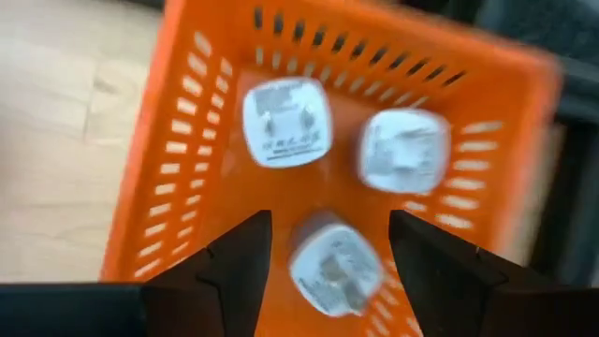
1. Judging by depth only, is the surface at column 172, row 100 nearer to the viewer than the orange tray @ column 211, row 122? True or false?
true
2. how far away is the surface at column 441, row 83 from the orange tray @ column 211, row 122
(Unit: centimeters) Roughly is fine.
about 9cm
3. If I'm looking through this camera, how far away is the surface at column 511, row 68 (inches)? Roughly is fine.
about 4in
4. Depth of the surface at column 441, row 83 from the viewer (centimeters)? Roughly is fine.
about 11cm
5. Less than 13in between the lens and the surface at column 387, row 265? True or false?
true
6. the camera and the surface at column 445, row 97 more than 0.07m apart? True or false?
true
